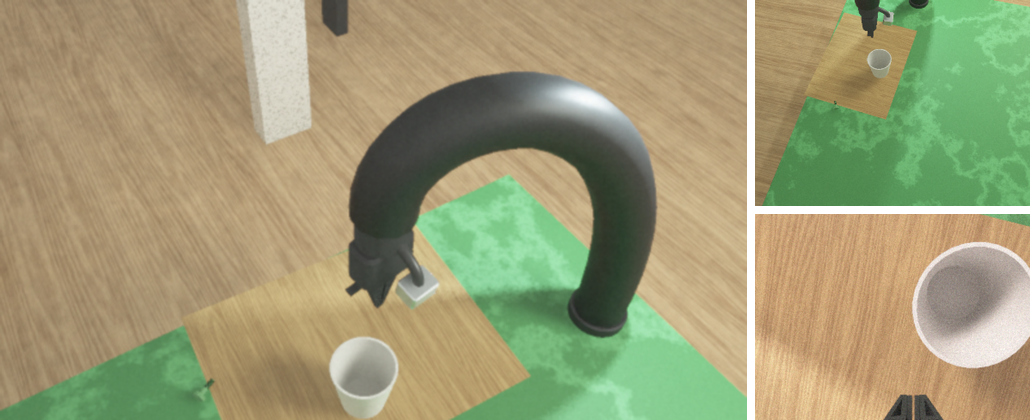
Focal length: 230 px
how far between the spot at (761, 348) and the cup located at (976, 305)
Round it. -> Estimated: 24 centimeters.
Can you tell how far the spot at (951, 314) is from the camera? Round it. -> Roughly 25 centimeters.
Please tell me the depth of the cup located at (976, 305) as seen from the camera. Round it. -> Its depth is about 24 centimeters.
